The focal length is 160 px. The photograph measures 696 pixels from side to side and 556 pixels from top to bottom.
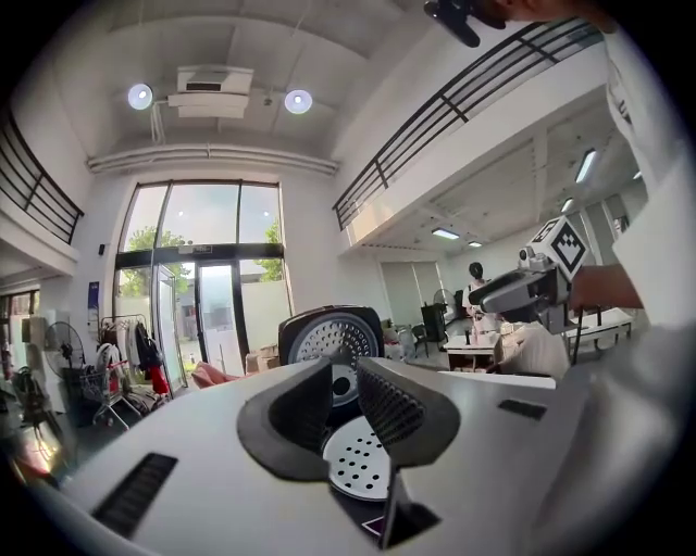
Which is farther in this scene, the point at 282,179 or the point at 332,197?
the point at 332,197

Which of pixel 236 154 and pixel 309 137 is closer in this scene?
pixel 236 154

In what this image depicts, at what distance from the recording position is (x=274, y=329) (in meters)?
2.946

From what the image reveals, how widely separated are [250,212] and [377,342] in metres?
3.935

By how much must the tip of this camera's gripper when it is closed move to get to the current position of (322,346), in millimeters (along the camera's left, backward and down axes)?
(56, -253, 106)

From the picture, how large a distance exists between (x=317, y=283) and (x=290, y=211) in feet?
5.803

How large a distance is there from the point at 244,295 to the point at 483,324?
12.125 feet

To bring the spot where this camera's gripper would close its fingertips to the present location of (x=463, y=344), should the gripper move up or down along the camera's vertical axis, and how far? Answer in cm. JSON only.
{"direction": "down", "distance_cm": 73.7}

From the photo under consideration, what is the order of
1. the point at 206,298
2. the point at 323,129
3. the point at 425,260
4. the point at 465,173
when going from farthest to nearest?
the point at 425,260, the point at 323,129, the point at 206,298, the point at 465,173

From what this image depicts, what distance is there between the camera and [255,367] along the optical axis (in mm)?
2207

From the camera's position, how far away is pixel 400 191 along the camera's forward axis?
2177 millimetres

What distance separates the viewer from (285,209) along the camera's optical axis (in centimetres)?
341.8

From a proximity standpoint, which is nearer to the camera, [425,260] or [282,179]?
[282,179]

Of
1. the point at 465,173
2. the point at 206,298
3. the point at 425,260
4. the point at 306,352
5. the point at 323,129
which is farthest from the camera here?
the point at 425,260

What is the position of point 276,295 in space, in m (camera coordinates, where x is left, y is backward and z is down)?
(1.320, -3.128, 0.346)

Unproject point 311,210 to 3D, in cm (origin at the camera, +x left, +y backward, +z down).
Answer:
(75.8, -374.0, -165.4)

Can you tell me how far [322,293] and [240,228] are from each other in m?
2.227

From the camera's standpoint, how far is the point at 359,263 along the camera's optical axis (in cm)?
405.0

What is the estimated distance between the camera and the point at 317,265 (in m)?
3.454

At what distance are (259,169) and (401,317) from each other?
17.511 ft

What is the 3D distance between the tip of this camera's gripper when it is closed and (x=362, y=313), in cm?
30.5

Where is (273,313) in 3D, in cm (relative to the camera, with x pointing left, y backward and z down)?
(135.0, -301.2, 67.6)

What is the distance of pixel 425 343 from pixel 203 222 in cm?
582.6

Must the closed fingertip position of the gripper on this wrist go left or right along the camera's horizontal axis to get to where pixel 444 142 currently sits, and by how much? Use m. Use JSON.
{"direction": "right", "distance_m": 1.247}

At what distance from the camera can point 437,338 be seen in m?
3.994

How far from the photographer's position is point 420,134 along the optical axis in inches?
76.04

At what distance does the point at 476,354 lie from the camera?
1571 millimetres
